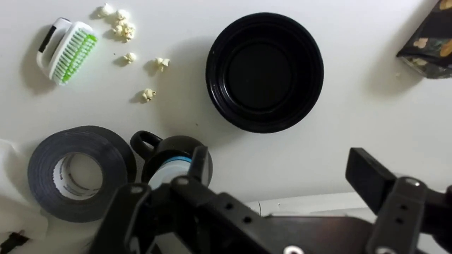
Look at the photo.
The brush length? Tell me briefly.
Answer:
It comes to about 10.1 centimetres.
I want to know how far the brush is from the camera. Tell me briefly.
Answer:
Somewhere near 39.7 centimetres.
